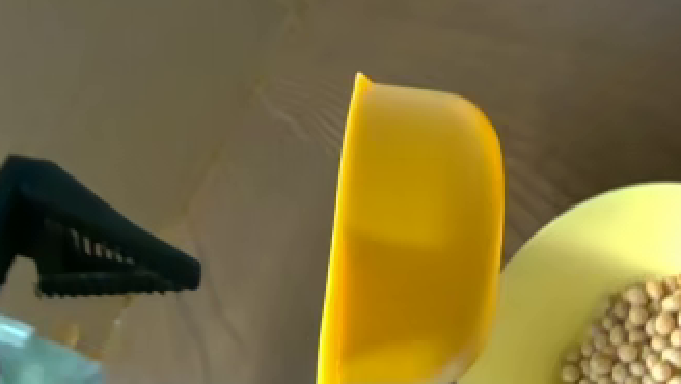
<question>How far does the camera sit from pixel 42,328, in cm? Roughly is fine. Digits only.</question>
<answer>96</answer>
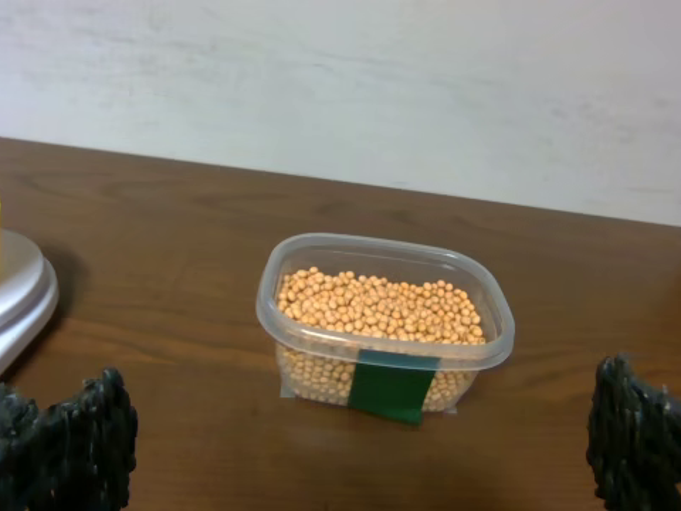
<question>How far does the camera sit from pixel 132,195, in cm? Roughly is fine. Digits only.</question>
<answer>51</answer>
